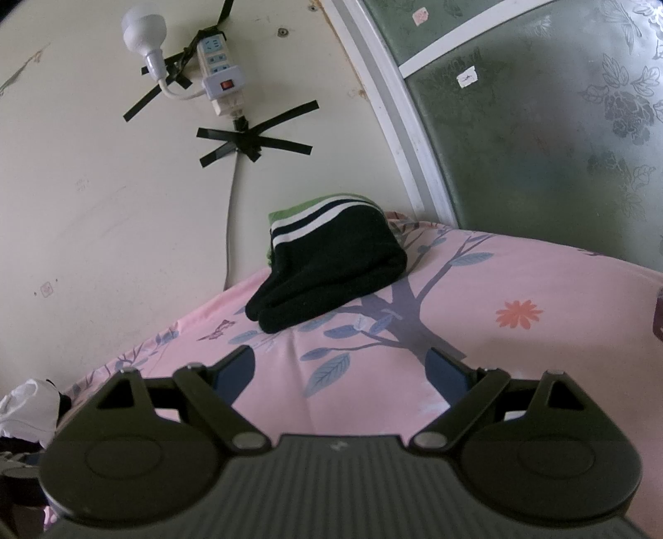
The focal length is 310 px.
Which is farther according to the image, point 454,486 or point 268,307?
point 268,307

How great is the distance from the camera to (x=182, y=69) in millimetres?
416

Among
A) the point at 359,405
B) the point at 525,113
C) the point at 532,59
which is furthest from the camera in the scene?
the point at 525,113

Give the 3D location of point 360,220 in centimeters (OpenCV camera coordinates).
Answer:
(2.4, -7.0, 37.4)

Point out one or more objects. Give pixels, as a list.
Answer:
- frosted window (538, 145)
- bulb (145, 31)

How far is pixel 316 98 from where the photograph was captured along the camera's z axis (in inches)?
20.38

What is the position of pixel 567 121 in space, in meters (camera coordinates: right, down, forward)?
(0.241, -0.168, 0.233)

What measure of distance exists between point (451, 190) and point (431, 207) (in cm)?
6.5

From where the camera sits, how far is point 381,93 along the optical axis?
0.501m

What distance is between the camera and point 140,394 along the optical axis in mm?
67

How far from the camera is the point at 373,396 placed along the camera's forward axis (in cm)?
18.5

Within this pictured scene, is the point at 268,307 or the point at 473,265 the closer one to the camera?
the point at 473,265

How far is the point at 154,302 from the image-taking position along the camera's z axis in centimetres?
50.5

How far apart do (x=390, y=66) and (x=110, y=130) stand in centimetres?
52.3

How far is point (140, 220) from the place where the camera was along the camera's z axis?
0.466 meters

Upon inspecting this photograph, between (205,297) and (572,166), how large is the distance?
0.603 meters

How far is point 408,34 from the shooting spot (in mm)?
366

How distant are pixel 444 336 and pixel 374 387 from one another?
0.199 ft
